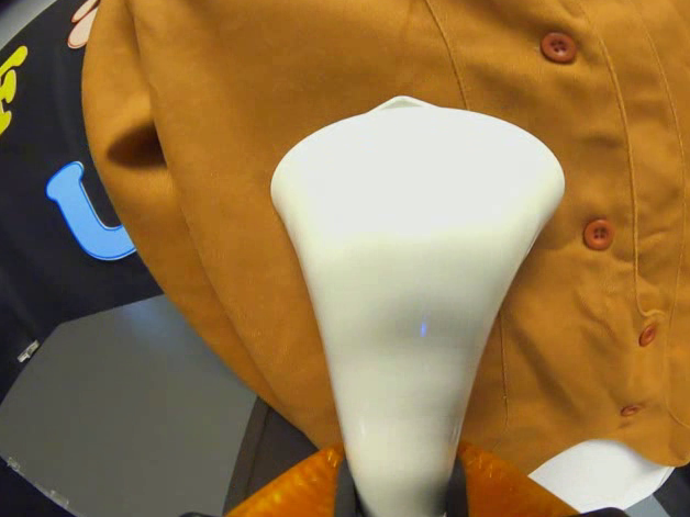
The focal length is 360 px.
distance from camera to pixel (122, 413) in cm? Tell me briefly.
22.7 centimeters, roughly.
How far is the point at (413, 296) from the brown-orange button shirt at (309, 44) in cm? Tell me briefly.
I get 12.1 centimeters.
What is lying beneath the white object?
a brown-orange button-front garment
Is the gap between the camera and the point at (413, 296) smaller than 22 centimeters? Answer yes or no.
yes
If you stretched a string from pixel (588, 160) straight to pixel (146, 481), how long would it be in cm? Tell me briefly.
The distance is about 30.7 centimeters.
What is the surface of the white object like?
smooth and glossy
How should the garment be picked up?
Pinch a fold of the fabric and lift gently, without pulling on the buttons.
